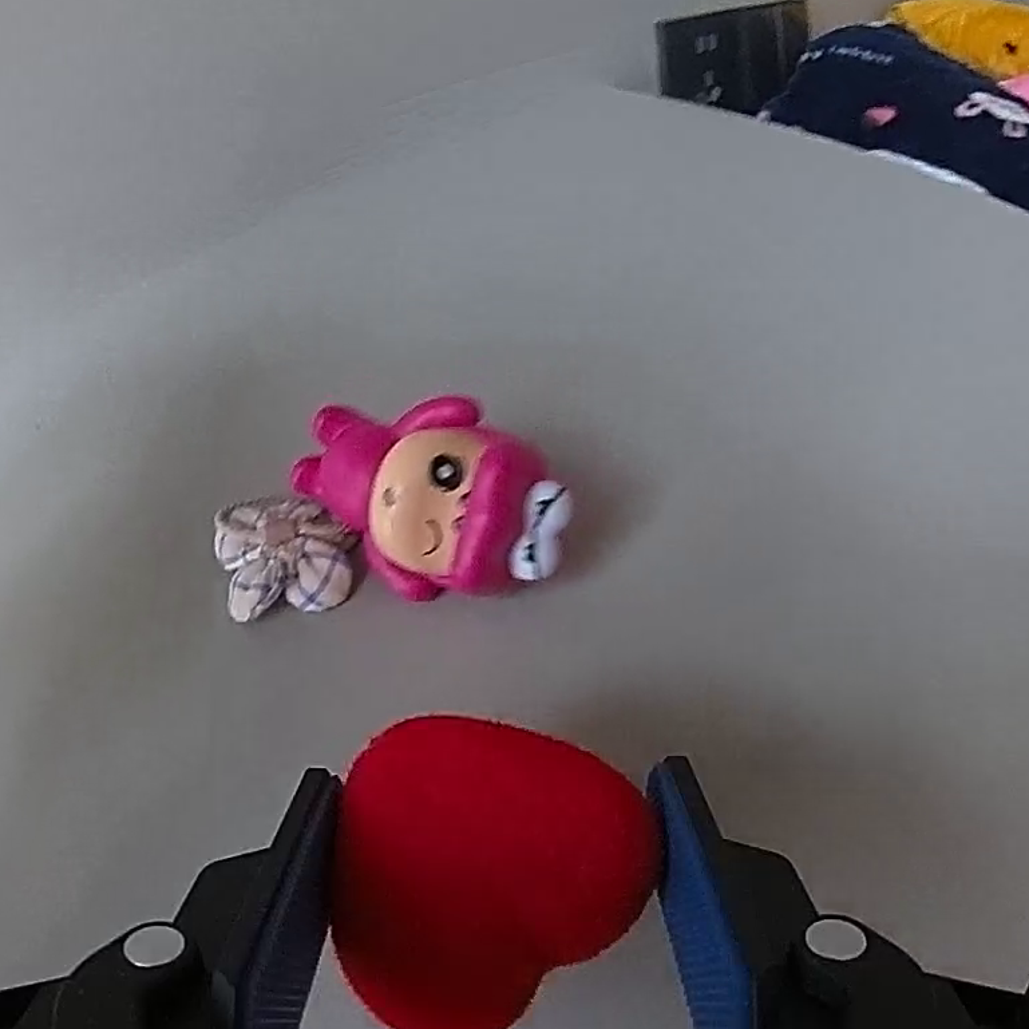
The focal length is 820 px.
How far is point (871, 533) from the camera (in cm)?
18.6
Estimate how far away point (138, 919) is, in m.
0.15
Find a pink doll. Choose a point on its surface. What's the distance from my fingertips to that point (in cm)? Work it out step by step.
Where the fingertips would meet: at (509, 809), depth: about 12.9 cm
Pink doll: at (438, 515), depth: about 16.8 cm
Forward = object depth - fingertip depth = 16.8 - 12.9 = 3.9 cm
Right of the fingertips: about -1.4 cm
Down from the fingertips: about -5.0 cm
Total distance = sqrt(forward^2 + right^2 + down^2) = sqrt(3.9^2 + (-1.4)^2 + (-5.0)^2) = 6.5 cm
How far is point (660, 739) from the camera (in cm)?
16.0
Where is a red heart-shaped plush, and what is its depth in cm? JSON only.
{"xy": [493, 870], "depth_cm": 9.9}
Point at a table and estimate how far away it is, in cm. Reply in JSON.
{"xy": [894, 551], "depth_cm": 18.1}
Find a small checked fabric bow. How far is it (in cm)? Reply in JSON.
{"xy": [278, 558], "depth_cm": 19.1}
